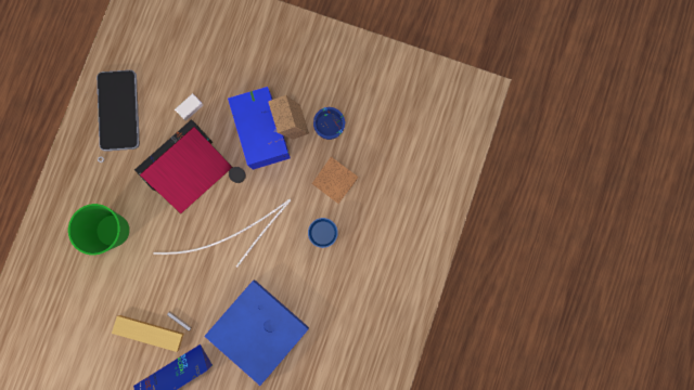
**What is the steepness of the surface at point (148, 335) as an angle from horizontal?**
Around 0°

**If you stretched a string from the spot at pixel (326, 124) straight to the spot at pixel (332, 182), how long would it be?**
Around 4 inches

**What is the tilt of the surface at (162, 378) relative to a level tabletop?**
Around 44°

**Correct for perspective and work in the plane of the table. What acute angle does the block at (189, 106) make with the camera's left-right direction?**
Around 44°

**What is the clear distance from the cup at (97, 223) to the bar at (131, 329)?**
Around 5 inches

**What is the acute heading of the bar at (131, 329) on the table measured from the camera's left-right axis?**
Around 16°

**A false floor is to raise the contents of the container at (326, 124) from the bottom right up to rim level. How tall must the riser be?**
Around 1 inch

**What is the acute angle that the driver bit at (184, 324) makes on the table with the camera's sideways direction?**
Around 36°

